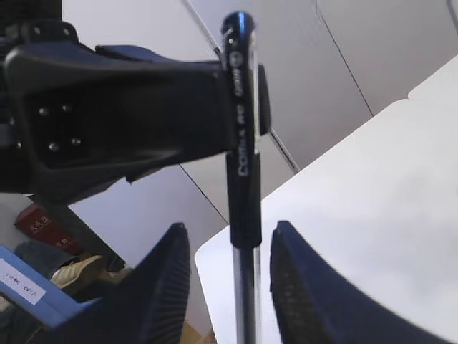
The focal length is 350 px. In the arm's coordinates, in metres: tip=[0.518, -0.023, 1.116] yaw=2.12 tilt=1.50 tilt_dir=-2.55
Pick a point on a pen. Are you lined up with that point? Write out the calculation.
Pen: pixel (242, 143)
Where the gripper would land if it went straight down: (227, 232)
Offset right in the picture ≈ 0.024 m
Offset up in the picture ≈ -0.012 m (measured parallel to the ground, though from here the point appears above the landing spot)
Picture right, in the arm's axes = (cos(yaw), sin(yaw)) = (cos(2.12), sin(2.12)) = (-0.522, 0.853)
Picture up, in the arm's axes = (-sin(yaw), cos(yaw)) = (-0.853, -0.522)
Move = offset right * picture right + offset up * picture up = 0.024 * (-0.522, 0.853) + (-0.012) * (-0.853, -0.522) = (-0.002, 0.027) m
Goal = tip + move = (0.518, -0.023) + (-0.002, 0.027) = (0.516, 0.004) m
Distance to move = sqrt((-0.002)^2 + 0.027^2) = 0.027 m
Lined up (within 0.02 m)? 0.027 >= 0.02, so no
